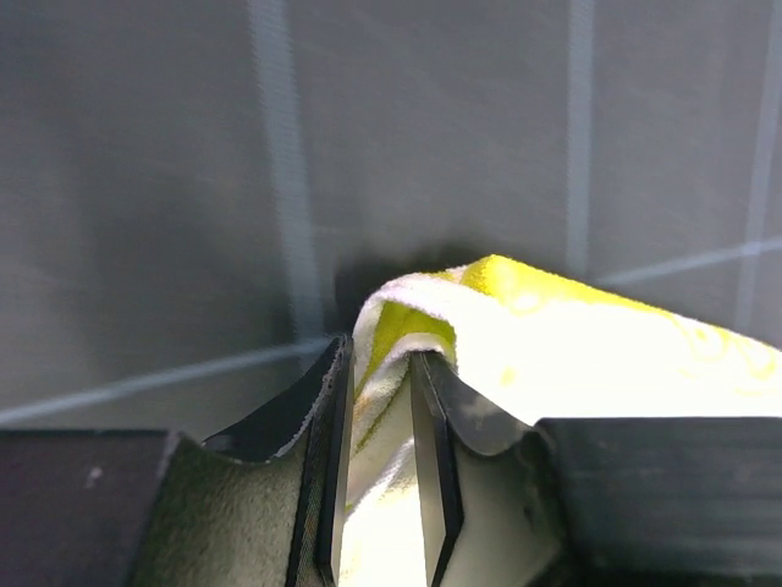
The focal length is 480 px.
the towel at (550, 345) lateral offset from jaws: 5.6 centimeters to the right
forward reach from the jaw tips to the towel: 0.8 centimeters
